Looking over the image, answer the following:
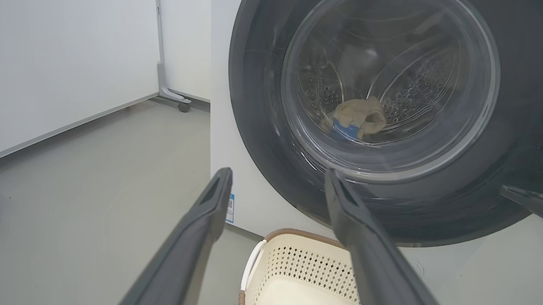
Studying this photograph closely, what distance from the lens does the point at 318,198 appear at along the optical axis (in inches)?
18.12

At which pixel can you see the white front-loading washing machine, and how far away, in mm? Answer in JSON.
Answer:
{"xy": [220, 42], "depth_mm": 419}

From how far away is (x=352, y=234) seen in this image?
7.8 centimetres

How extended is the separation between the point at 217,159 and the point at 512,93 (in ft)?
1.737

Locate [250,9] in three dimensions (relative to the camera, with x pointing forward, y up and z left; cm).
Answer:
(34.1, 21.1, 3.2)

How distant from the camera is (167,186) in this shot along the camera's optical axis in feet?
2.658

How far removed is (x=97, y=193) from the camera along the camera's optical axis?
751 millimetres

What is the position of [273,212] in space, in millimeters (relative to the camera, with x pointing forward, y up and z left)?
(588, -144, -6)

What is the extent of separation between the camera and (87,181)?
2.600 ft

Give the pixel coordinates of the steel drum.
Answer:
[421, 82]

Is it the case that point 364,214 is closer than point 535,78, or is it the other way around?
point 364,214

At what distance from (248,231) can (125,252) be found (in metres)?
0.308

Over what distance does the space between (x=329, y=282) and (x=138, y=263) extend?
448mm

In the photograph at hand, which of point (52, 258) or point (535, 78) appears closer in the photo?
point (535, 78)

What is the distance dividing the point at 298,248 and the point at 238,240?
195mm

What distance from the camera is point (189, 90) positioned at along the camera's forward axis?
115.2cm

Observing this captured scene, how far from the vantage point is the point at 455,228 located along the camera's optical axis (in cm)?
33.9

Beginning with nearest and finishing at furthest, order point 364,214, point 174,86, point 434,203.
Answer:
1. point 364,214
2. point 434,203
3. point 174,86

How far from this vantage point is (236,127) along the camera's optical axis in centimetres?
49.9
